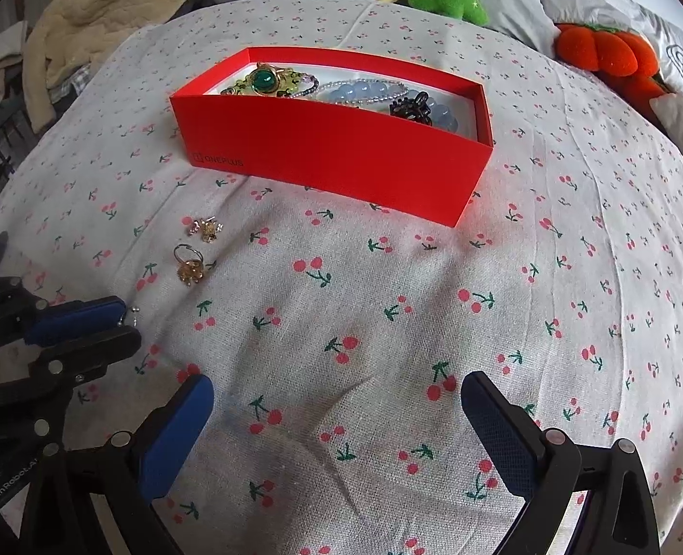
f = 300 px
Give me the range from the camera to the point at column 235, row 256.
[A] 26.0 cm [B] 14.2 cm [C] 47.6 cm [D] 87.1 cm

[B] 14.2 cm

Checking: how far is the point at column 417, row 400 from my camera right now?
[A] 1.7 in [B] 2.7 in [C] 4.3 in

[C] 4.3 in

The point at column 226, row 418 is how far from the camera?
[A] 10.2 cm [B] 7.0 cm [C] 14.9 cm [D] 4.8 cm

[A] 10.2 cm

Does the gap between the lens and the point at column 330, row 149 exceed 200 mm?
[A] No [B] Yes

[A] No

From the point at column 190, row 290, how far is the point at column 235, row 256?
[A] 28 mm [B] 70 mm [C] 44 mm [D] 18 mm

[A] 28 mm

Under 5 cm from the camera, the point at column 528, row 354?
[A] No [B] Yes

[A] No

